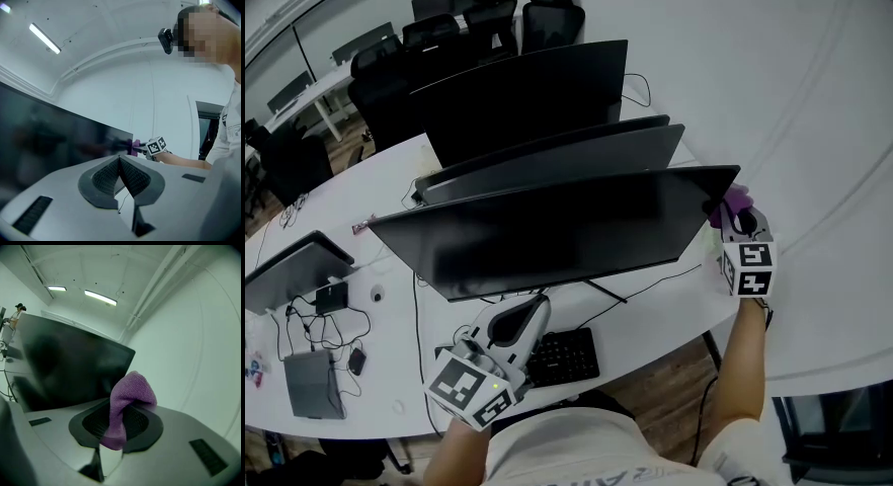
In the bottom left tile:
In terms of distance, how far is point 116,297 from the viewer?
80.47 inches

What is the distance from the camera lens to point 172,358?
62.1 cm

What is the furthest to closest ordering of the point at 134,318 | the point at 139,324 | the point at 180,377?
the point at 139,324 > the point at 134,318 > the point at 180,377

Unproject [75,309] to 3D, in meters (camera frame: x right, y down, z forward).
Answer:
(-2.342, -2.943, 2.800)

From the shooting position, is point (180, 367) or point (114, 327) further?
point (114, 327)

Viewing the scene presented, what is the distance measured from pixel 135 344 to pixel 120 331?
160.6cm

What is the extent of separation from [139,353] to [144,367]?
604 millimetres

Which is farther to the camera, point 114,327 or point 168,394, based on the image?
point 114,327

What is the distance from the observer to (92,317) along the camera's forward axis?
303.2cm

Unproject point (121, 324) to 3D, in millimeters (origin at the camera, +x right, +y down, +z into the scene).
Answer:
(60, -2049, 3297)

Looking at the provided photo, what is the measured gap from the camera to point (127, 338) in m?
3.427

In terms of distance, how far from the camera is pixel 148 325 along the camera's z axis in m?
1.732

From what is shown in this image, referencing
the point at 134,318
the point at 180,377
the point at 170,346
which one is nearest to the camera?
the point at 180,377

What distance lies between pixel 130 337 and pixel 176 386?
333.3 centimetres

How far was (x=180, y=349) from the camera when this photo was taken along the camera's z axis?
545 mm

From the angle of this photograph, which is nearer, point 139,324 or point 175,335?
point 175,335

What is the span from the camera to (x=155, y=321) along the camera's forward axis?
1.354 meters

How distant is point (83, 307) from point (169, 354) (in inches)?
170.68

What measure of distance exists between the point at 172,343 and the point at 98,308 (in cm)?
379.4

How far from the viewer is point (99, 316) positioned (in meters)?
3.078

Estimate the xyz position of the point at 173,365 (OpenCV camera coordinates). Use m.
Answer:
(0.490, -0.002, 0.580)

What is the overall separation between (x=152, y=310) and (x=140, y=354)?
5.702ft

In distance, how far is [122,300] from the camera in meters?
2.105
